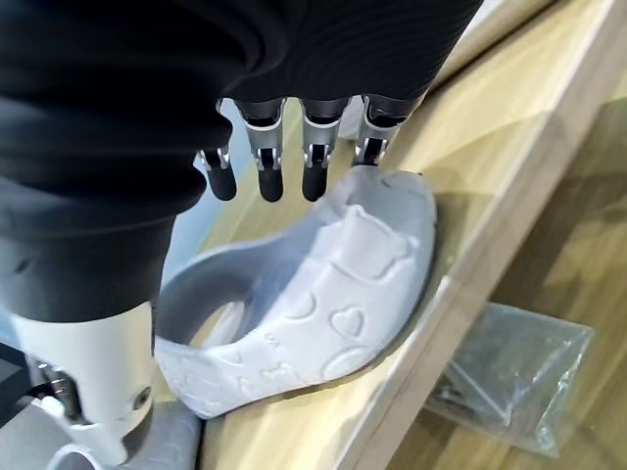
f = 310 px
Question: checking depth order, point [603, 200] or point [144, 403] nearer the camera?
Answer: Pretty sure it's point [144, 403].

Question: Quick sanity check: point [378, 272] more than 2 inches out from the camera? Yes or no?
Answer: Yes.

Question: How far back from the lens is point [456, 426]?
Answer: 10.0 inches from the camera.

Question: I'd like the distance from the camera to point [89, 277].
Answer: Looks like 2.4 inches.

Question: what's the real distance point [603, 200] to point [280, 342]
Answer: My estimate is 11.3 inches.

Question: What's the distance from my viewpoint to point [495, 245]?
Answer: Around 3.4 inches.

